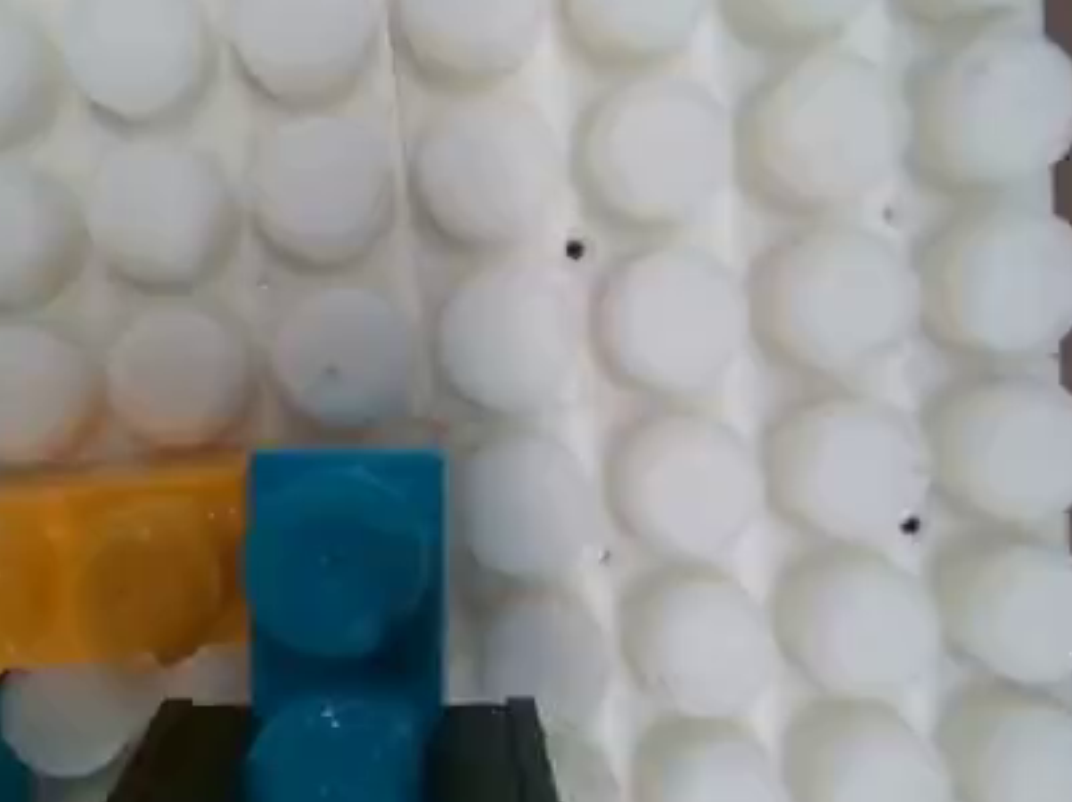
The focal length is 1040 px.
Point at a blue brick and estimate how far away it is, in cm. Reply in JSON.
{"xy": [340, 752], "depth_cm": 12.8}
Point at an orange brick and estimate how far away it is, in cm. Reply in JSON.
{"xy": [62, 568], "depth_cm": 16.7}
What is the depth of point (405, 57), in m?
0.199
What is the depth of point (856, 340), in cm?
19.1
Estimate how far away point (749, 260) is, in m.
0.201
